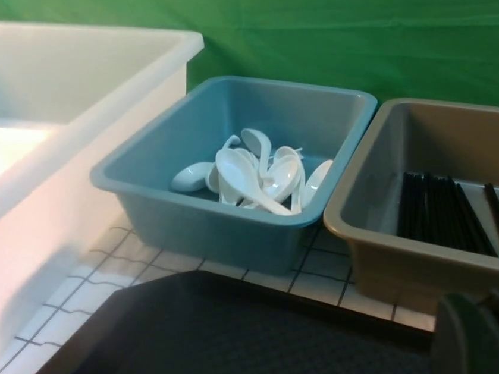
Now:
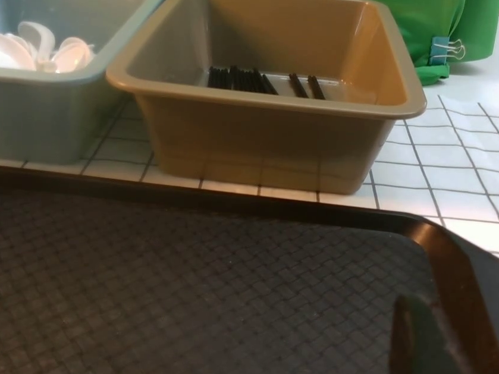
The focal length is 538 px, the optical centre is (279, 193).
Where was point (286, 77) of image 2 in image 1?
[481, 186]
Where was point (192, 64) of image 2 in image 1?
[388, 172]
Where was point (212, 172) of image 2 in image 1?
[406, 300]
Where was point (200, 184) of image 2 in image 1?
[394, 312]
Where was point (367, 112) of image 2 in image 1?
out of view
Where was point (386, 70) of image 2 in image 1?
out of view
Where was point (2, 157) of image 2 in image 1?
[230, 264]
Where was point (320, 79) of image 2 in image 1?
out of view
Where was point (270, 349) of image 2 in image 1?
out of view
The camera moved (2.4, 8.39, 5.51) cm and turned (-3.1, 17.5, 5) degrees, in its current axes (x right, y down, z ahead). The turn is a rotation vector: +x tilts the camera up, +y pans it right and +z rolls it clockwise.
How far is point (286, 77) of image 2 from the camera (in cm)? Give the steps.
Same point in image 1: (481, 186)
Lens distortion: small
Without the rotation = (481, 186) rotated by (3.1, -17.5, -5) degrees = (306, 148)
Disparity in y = 148 - 77 = 71 px
Pixels from centre = 148 - 193 = -45 px
Depth = (focal length * move down - pixels from centre * move ahead) / disparity = (538 * 8.39 - (-45) * 5.51) / 71 = (4513.82 - (-247.95)) / 71 = 4761.77 / 71 = 67.1 cm
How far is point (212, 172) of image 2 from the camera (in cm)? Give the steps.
Same point in image 1: (406, 300)
Lens distortion: small
Without the rotation = (406, 300) rotated by (3.1, -17.5, -5) degrees = (246, 263)
Disparity in y = 263 - 172 = 91 px
Pixels from centre = 263 - 193 = 70 px
Depth = (focal length * move down - pixels from centre * move ahead) / disparity = (538 * 8.39 - 70 * 5.51) / 91 = (4513.82 - 385.7) / 91 = 4128.12 / 91 = 45.4 cm
